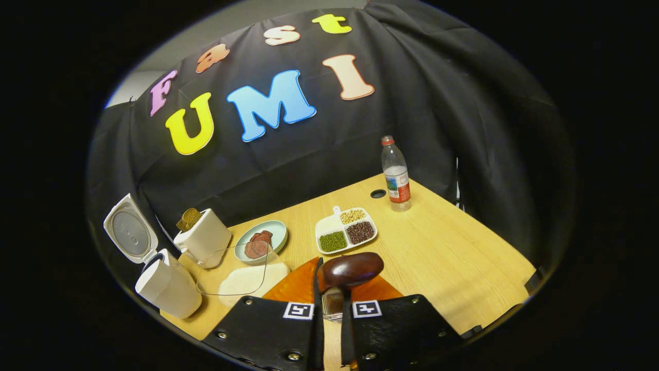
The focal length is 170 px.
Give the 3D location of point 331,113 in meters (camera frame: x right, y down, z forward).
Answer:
(0.003, -0.360, 0.634)

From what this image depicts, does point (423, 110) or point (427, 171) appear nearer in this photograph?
point (423, 110)

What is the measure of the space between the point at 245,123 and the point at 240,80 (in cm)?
26.1

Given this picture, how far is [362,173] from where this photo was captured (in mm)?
751

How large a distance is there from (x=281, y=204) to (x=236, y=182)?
25.3 centimetres

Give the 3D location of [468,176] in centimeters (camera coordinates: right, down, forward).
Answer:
(59.4, -5.8, 53.4)

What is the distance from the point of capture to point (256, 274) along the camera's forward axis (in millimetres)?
334

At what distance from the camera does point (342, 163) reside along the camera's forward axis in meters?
0.723

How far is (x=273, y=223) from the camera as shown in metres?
0.562

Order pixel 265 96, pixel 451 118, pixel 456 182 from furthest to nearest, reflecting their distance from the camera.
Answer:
1. pixel 456 182
2. pixel 265 96
3. pixel 451 118

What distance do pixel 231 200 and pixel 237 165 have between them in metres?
0.205

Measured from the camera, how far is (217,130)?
591mm

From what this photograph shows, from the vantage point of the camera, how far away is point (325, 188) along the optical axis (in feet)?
2.492

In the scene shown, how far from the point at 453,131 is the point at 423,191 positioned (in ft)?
1.174

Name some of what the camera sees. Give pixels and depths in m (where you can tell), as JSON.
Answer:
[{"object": "plastic water bottle", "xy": [396, 175]}, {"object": "pale green plate", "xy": [275, 231], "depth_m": 0.533}, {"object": "white divided tray", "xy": [330, 224], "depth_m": 0.460}, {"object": "wooden spoon", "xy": [352, 268]}, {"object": "white rice cooker", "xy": [168, 288]}, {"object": "white chopstick holder", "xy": [205, 237], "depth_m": 0.421}]

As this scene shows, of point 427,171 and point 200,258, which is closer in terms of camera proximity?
point 200,258

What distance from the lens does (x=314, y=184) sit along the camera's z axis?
2.452 ft

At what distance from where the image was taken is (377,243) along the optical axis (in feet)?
1.161
